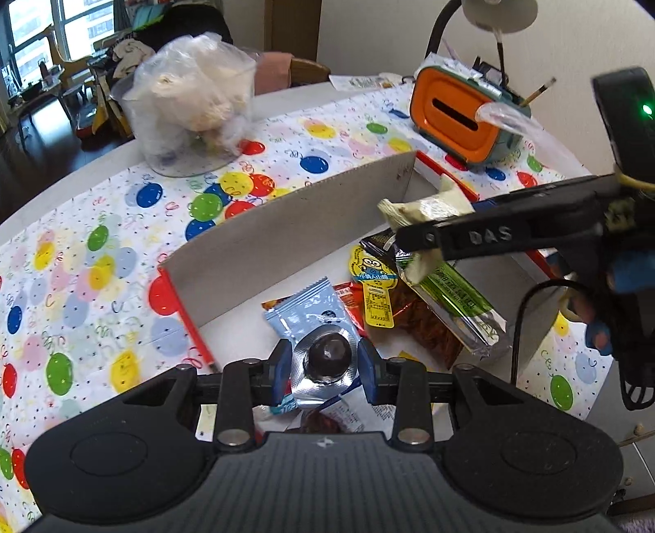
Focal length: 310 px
> Is the green wrapper seen at column 455, row 299 located more distant from the camera compared to the cream packet seen at column 422, row 210?
Yes
> camera to the orange container seen at column 459, row 118 longer than camera to the light blue packet seen at column 306, row 308?
Yes
> Seen from the camera, which is farther off, the red-edged cardboard box seen at column 286, row 229 or the balloon tablecloth seen at column 82, row 245?
The balloon tablecloth is deeper.
> Give me the range from the camera to the yellow Minion tag seen at column 375, row 287.
Depth: 28.8cm.
